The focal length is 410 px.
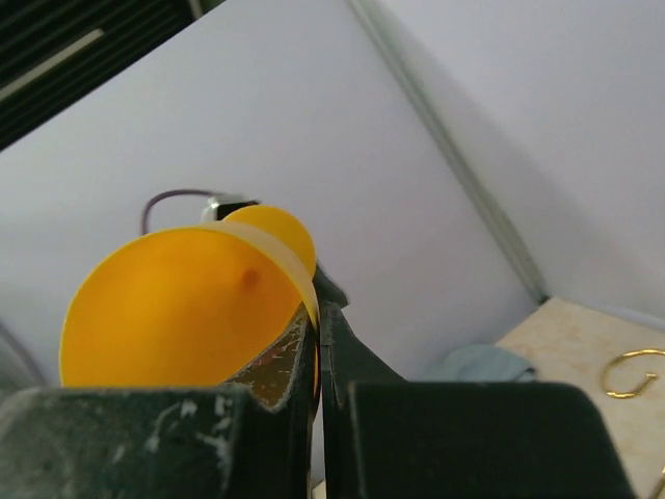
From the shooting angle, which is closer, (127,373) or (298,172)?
(127,373)

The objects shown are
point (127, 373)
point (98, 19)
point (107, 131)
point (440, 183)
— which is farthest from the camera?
point (98, 19)

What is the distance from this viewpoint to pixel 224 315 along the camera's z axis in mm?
167

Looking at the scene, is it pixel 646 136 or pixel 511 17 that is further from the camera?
pixel 511 17

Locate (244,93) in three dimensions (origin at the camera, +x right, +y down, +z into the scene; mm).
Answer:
(-178, -325, 824)

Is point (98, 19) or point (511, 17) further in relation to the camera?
point (98, 19)

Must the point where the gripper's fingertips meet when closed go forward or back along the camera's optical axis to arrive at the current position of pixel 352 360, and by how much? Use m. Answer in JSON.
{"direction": "back", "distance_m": 0.059}

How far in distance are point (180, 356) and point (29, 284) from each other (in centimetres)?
85.6

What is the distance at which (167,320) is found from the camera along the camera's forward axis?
0.152 meters

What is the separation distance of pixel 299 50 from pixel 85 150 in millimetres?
471

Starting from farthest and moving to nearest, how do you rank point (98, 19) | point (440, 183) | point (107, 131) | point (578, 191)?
1. point (98, 19)
2. point (440, 183)
3. point (107, 131)
4. point (578, 191)

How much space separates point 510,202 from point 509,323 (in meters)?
0.315

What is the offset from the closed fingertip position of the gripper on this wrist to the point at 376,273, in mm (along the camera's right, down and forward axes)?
(104, 27, 777)

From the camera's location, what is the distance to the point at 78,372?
12.3cm

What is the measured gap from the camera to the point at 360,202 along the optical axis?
0.895 metres

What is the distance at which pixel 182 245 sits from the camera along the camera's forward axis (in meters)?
0.148

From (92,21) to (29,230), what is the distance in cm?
216.3

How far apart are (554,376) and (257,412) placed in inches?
33.40

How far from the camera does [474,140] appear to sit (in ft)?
2.762

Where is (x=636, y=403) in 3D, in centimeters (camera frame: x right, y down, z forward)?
(46.0, 22.8, 60.9)

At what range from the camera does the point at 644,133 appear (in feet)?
1.660

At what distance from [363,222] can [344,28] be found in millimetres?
406

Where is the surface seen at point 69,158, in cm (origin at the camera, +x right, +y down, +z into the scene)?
(-51.6, -18.5, 78.9)

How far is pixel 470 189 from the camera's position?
926 millimetres

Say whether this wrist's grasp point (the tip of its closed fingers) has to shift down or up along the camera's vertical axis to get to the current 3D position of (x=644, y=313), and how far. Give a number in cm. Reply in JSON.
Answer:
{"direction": "down", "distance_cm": 8.8}

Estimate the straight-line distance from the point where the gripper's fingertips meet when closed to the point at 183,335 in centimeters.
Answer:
5.6

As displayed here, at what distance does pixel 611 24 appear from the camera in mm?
460
